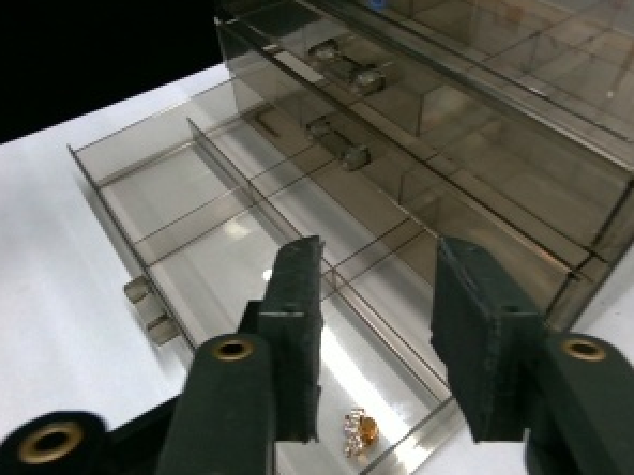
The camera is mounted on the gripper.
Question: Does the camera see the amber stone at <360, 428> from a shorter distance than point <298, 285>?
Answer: No.

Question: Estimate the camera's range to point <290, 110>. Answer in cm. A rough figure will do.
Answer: About 24 cm.

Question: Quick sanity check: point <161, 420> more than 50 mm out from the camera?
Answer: Yes.

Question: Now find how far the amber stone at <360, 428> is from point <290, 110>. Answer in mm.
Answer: About 153 mm.

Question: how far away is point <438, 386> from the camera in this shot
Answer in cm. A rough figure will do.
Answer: About 18 cm.

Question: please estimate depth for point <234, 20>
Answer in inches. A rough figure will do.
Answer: About 10 in.

